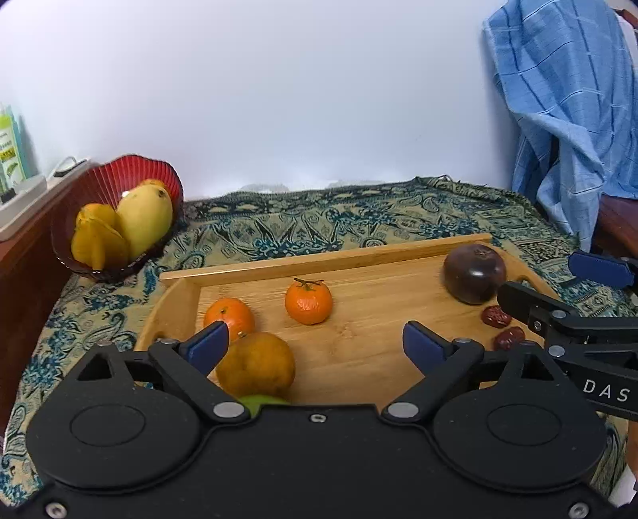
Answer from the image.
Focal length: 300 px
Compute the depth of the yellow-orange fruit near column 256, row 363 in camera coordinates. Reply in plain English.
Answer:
I'd say 6.8in.
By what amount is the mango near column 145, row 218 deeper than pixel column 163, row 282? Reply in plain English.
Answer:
Just about 1.7in.
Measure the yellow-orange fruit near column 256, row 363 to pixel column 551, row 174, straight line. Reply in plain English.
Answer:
roughly 29.1in
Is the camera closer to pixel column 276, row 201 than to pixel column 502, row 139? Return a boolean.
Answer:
True
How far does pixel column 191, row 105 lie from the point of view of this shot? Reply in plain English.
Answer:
Depth: 19.1in.
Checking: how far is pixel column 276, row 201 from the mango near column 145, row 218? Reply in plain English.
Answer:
Close to 9.1in.
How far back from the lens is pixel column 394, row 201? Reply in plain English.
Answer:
The camera is 19.0in from pixel column 394, row 201.
